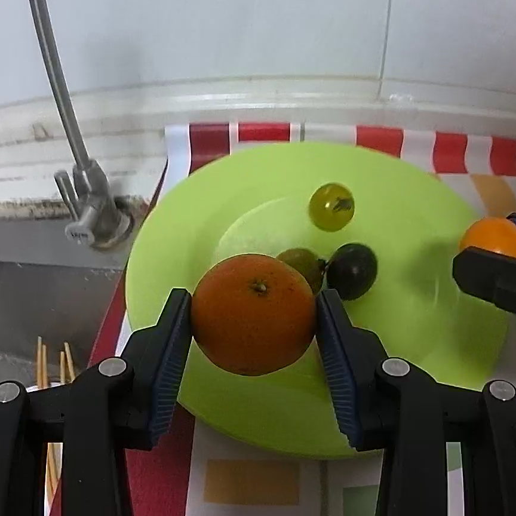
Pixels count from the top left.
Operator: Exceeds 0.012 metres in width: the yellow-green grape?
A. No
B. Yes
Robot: B
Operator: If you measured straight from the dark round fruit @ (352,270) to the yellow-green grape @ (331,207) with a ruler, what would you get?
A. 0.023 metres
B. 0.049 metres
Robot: B
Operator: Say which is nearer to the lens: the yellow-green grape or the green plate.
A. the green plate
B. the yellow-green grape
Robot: A
